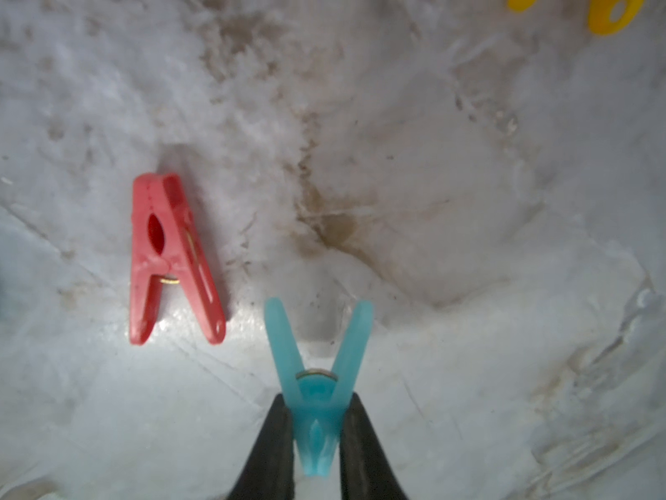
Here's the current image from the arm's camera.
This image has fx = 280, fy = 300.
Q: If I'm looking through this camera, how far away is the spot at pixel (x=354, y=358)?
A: 0.093 meters.
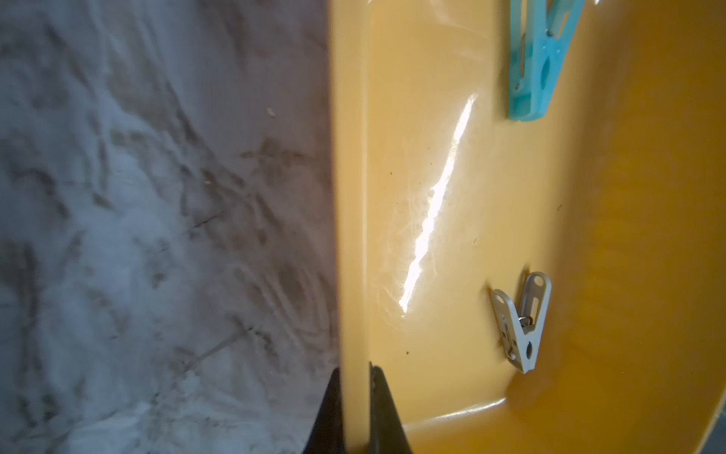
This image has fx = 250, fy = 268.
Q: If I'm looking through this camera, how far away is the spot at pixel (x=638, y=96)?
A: 0.117 meters.
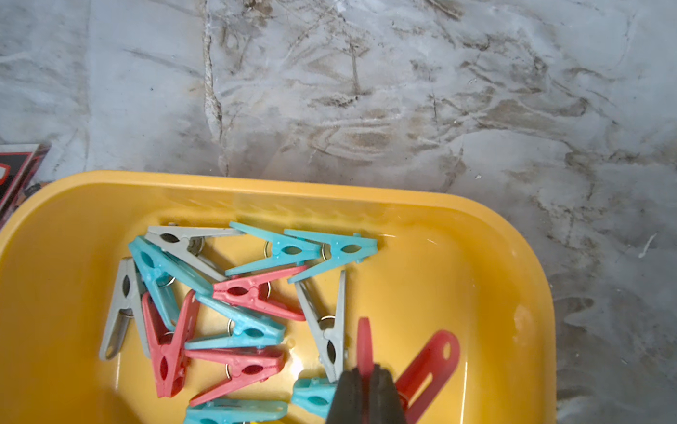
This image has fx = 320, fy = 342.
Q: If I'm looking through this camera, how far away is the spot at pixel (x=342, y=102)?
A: 0.211 meters.
